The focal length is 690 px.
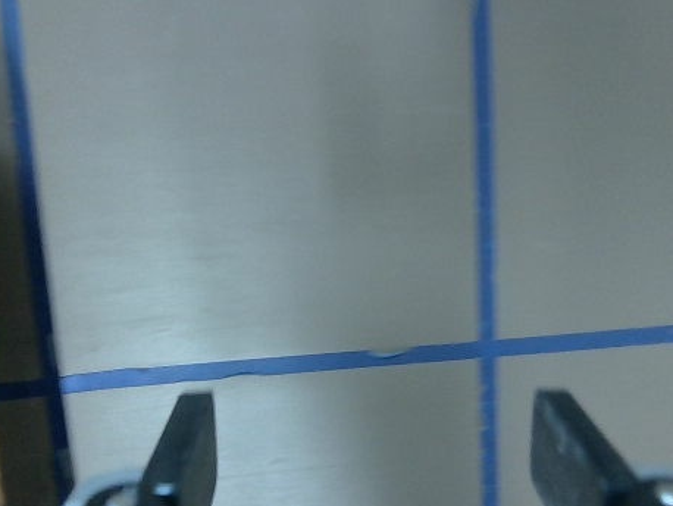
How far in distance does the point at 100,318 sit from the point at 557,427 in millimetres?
288

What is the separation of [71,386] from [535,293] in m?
0.258

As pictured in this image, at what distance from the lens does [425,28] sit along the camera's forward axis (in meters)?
0.354

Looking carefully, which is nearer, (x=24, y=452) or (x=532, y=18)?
(x=532, y=18)

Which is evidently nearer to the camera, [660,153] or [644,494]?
[644,494]

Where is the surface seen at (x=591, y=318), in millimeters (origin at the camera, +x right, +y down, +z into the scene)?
(139, 36, 377)

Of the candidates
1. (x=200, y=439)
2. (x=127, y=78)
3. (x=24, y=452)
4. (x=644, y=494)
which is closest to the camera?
(x=644, y=494)

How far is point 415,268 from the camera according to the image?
0.370m

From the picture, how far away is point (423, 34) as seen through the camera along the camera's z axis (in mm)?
354

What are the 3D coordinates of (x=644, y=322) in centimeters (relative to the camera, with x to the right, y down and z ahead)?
(16.8, 3.8, 37.9)

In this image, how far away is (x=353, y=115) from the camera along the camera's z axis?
35.8 centimetres

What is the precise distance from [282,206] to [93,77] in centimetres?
11.8

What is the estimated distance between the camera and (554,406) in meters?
0.143

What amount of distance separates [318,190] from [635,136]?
0.170 meters

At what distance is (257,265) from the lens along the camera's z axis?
368 mm

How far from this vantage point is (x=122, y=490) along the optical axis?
0.354 feet

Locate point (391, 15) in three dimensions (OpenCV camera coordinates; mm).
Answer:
(28, -121, 352)

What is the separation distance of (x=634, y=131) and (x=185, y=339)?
263 millimetres

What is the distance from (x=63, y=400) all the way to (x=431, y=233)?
0.221 m

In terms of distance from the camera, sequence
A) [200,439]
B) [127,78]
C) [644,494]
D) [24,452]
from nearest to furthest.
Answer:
[644,494]
[200,439]
[127,78]
[24,452]

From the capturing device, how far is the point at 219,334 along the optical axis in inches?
14.65

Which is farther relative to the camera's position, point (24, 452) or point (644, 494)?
point (24, 452)

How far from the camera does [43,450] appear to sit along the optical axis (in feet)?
1.243
